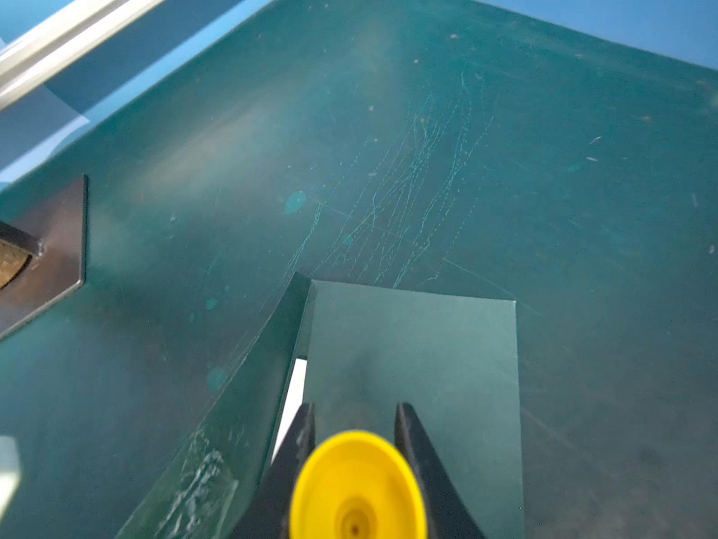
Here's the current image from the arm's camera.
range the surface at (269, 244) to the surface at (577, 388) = 0.191 m
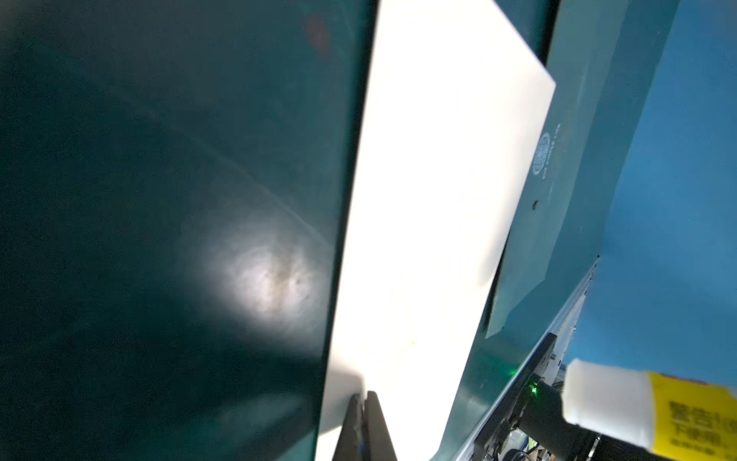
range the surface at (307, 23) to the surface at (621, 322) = 0.705 m
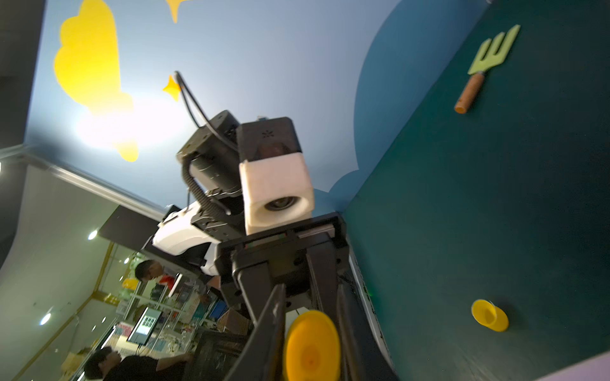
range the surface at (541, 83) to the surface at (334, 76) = 0.402 m
